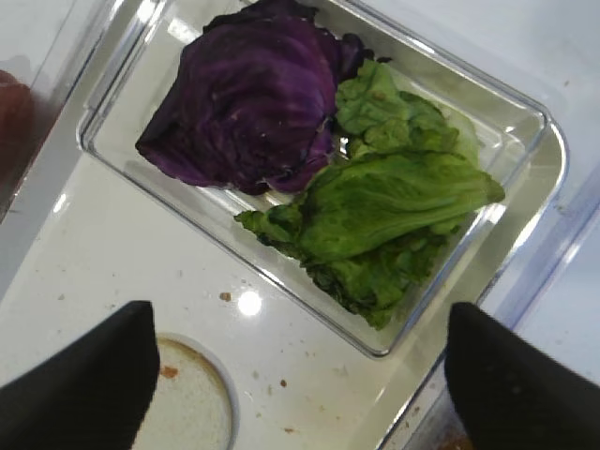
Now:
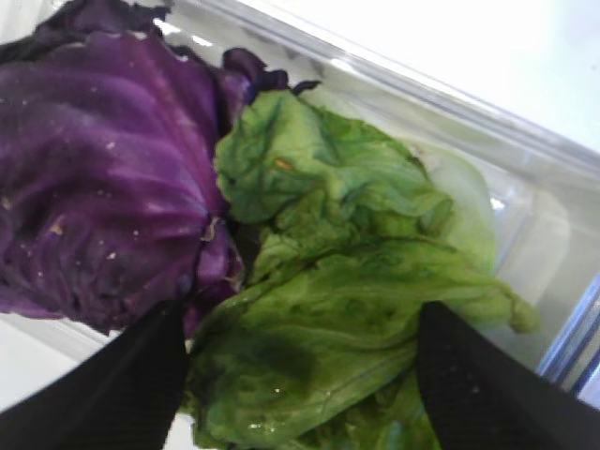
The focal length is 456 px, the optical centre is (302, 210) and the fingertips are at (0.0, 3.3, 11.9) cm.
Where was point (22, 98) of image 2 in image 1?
[239, 40]
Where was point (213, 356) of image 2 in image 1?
[317, 198]
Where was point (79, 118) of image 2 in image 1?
[267, 54]
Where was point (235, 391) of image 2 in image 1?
[324, 222]
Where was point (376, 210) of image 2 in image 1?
[424, 129]
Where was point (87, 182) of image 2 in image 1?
[261, 90]
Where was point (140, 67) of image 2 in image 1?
[302, 34]
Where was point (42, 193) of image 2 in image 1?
[235, 93]
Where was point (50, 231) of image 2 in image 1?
[231, 117]
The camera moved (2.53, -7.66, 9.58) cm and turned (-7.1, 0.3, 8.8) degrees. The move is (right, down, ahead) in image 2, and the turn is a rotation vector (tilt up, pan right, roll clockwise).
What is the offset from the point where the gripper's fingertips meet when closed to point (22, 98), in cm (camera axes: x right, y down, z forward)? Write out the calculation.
In image 1: (239, 40)
Lens distortion: small
Corrected for the turn = (239, 40) rotated by (7.1, -0.3, -8.8) degrees = (202, -15)
Shift in x = 202 - 22 = 180 px
Pixels from centre = 202 - 302 = -100 px
Depth = (focal length × move right - pixels from centre × move ahead) / shift = (456 × 2.53 - (-100) × 9.58) / 180 = (1153.68 - (-958)) / 180 = 2111.68 / 180 = 11.7 cm
Right of the camera = (x - centre x) × depth / focal length = (22 - 302) × 11.7 / 456 = -7.2 cm
Down from the camera = (y - centre y) × depth / focal length = (98 - 210) × 11.7 / 456 = -2.9 cm
From the fingertips = (right, down, depth) - fingertips = (-7.2, -2.9, 11.7) - (0.0, 3.3, 11.9) = (-7.2, -6.2, -0.2) cm
If I closed now, would that point be between the fingertips? no
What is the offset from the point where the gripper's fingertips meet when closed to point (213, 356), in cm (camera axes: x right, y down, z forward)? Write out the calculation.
In image 1: (317, 198)
Lens distortion: small
Corrected for the turn = (317, 198) rotated by (7.1, -0.3, -8.8) degrees = (308, 139)
Shift in y = 139 - 356 = -217 px
Pixels from centre = 139 - 210 = -71 px
Depth = (focal length × move down - pixels from centre × move ahead) / shift = (456 × (-7.66) - (-71) × 9.58) / (-217) = (-3492.96 - (-680.18)) / (-217) = -2812.78 / (-217) = 13.0 cm
Right of the camera = (x - centre x) × depth / focal length = (213 - 302) × 13.0 / 456 = -2.5 cm
Down from the camera = (y - centre y) × depth / focal length = (356 - 210) × 13.0 / 456 = 4.2 cm
From the fingertips = (right, down, depth) - fingertips = (-2.5, 4.2, 13.0) - (0.0, 3.3, 11.9) = (-2.5, 0.9, 1.1) cm
If I closed now, would that point be between the fingertips? maybe
